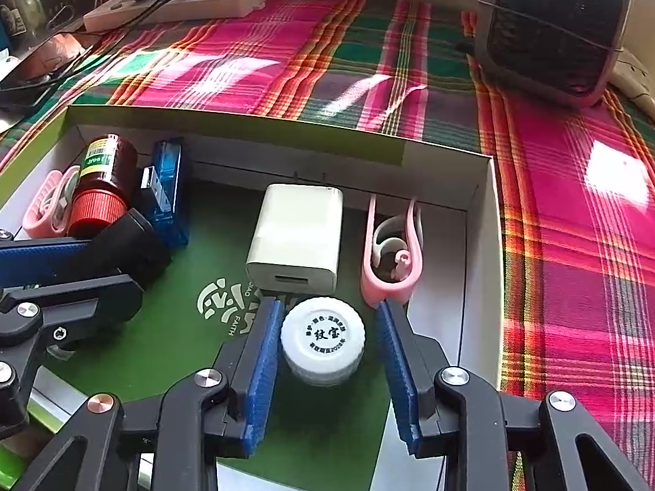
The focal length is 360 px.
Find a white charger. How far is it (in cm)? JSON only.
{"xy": [294, 249], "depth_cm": 12.7}
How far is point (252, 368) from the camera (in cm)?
8.2
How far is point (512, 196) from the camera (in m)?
0.17
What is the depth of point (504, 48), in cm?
22.8
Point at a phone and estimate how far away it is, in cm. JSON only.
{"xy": [39, 76], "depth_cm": 25.7}
